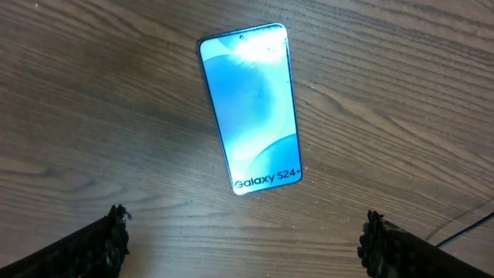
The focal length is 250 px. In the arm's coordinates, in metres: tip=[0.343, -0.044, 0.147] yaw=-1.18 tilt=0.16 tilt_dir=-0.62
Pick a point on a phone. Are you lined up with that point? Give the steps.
Phone: at (244, 55)
Where the gripper would land: (224, 118)
Offset right in the image: about 0.017 m
Offset up in the image: about 0.056 m
Image right, in the arm's axes = (cos(yaw), sin(yaw)) = (cos(-1.18), sin(-1.18)) = (0.381, -0.925)
Image up, in the arm's axes = (-sin(yaw), cos(yaw)) = (0.925, 0.381)
Move = offset right * image right + offset up * image up = 0.017 * (0.381, -0.925) + 0.056 * (0.925, 0.381) = (0.058, 0.006) m
Goal = tip + move = (0.343, -0.044) + (0.058, 0.006) = (0.401, -0.038) m
Distance to move = sqrt(0.058^2 + 0.006^2) = 0.058 m
Lined up (within 0.02 m)? 0.058 >= 0.02, so no
